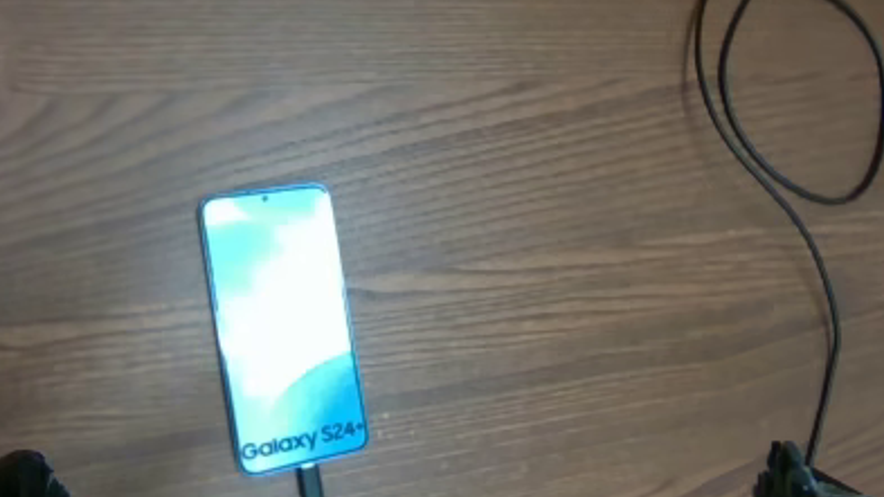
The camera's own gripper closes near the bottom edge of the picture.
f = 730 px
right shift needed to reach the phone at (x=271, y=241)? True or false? False
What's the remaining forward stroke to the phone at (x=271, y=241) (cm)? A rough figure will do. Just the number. 31
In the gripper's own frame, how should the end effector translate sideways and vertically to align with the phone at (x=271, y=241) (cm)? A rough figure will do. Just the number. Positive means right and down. -8, 12
